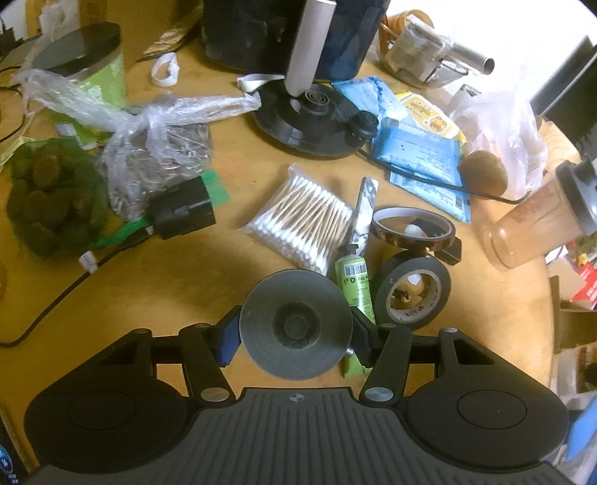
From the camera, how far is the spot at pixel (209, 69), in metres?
0.322 metres
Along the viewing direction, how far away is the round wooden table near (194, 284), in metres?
0.209 metres
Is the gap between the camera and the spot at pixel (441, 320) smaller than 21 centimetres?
No
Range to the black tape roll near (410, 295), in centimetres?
23.2 centimetres
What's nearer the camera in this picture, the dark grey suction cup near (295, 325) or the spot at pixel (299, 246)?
The dark grey suction cup near (295, 325)
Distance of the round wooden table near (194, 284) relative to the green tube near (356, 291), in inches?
5.1 inches
